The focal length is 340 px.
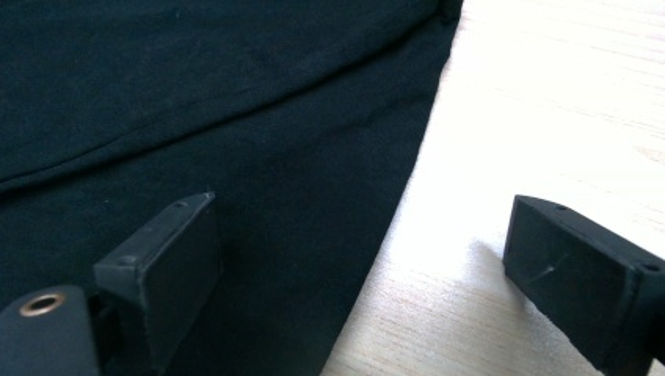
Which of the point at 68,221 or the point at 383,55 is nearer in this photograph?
the point at 68,221

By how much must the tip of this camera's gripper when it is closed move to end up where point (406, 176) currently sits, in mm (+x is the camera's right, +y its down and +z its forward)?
(18, -11, 9)

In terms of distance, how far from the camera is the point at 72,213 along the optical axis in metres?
0.10

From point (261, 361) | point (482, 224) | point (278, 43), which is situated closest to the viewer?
point (261, 361)

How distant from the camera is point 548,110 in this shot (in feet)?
0.43

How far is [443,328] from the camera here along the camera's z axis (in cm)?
10.0

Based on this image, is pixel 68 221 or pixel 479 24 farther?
pixel 479 24

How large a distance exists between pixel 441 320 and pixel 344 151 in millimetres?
60

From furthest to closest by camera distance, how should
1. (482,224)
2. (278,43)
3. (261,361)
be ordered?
(278,43) > (482,224) > (261,361)

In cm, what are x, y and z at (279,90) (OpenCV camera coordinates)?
(-1.9, -3.7, 12.8)

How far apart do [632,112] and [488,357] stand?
0.11 metres

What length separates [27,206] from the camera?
9.9cm

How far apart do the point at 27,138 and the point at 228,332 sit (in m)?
0.09

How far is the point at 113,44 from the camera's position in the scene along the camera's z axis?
0.14 meters

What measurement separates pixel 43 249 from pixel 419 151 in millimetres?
120

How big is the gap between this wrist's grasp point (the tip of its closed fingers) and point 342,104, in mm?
41

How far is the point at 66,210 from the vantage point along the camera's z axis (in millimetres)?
100

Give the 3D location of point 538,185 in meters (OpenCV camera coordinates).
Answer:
(0.072, -0.001, 0.118)

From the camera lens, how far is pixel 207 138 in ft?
0.35

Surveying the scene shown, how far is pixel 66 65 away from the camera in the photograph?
0.13 m

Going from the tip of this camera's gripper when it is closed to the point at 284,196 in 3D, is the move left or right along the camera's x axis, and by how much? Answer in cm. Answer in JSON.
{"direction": "left", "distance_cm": 2.3}

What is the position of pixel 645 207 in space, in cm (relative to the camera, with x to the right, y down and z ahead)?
(10.4, 0.7, 11.3)

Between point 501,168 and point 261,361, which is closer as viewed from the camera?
point 261,361

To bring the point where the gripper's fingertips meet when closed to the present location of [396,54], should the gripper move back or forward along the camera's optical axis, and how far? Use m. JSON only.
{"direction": "forward", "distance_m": 0.031}

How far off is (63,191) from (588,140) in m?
0.18

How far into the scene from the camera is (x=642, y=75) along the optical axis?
0.452 ft
